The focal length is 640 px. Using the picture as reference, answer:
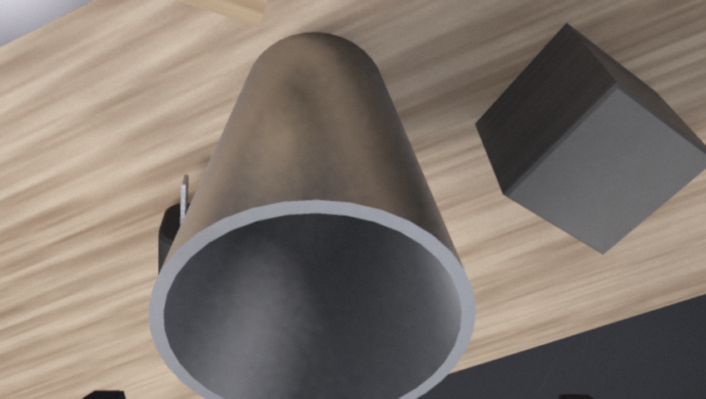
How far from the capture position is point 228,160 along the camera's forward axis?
0.461 ft

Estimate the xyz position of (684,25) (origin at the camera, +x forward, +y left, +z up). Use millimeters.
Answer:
(209, -109, 57)

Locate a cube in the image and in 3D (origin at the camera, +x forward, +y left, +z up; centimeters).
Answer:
(588, 143), at (18.2, -6.7, 1.6)

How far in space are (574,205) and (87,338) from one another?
0.708 ft

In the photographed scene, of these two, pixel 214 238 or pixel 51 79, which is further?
pixel 51 79

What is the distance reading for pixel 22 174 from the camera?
0.761 ft

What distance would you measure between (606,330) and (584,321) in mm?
14

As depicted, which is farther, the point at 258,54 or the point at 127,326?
the point at 127,326

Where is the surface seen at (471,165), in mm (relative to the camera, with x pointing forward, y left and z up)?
(238, -44, 13)

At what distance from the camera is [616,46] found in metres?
0.213

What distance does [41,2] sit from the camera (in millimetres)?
196

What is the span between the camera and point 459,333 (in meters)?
0.138

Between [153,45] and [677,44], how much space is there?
173 millimetres

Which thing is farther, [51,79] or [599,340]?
[599,340]

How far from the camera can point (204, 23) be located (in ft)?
0.662

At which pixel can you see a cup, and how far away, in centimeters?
[315, 269], 18.9 centimeters

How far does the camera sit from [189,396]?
1.025 ft

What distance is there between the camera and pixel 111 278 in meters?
0.264
